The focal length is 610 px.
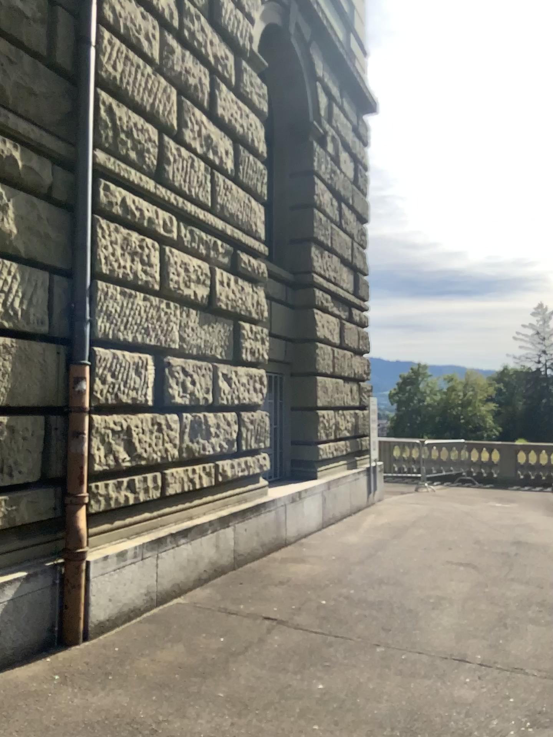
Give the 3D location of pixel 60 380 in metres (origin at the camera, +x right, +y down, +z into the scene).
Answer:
(-1.53, 0.14, 4.32)

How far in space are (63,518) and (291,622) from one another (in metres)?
1.84

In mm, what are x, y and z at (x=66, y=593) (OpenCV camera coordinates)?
(-1427, 1588, 4152)

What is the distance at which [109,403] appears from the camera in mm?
4723

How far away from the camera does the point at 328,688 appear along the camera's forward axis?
3.60 m

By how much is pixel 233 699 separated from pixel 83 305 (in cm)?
283

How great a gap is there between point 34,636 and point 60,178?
3198 millimetres

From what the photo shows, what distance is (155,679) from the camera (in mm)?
3627

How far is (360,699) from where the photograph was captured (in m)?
3.47

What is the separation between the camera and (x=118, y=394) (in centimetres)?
482

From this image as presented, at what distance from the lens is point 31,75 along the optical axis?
4.29 metres

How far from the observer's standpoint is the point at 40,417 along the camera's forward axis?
13.7ft

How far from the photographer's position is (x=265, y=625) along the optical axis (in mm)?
4508

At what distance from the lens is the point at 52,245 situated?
436 cm

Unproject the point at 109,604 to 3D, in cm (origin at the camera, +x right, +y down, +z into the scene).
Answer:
(-120, 176, 439)
